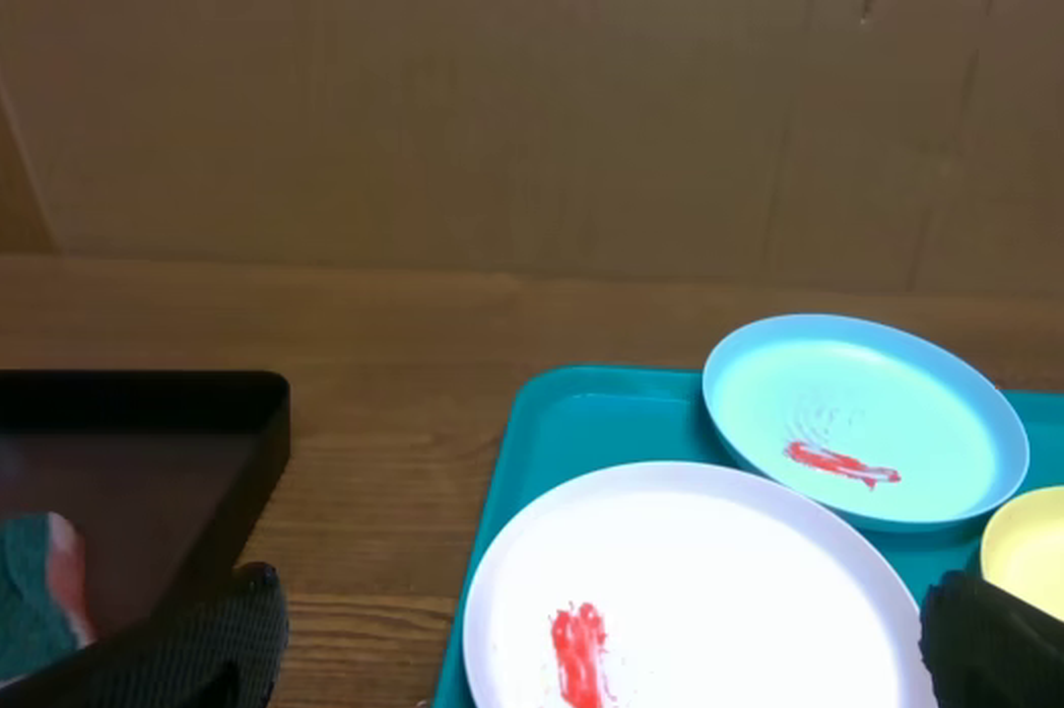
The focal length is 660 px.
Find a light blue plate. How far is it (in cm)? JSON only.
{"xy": [855, 412], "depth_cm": 41.8}
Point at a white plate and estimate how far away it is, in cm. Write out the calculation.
Position in the image: (756, 607)
Edges: (470, 596), (910, 596)
Size in pixels = 910 - 470 = 440 px
Physical size ≈ 18.7 cm
Distance = focal length · physical size / size in pixels = 660 · 18.7 / 440 = 28.1 cm
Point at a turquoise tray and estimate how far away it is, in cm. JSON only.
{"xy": [602, 416], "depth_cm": 41.8}
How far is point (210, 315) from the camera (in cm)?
51.7
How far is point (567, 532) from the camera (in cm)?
31.6
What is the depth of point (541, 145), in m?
0.569
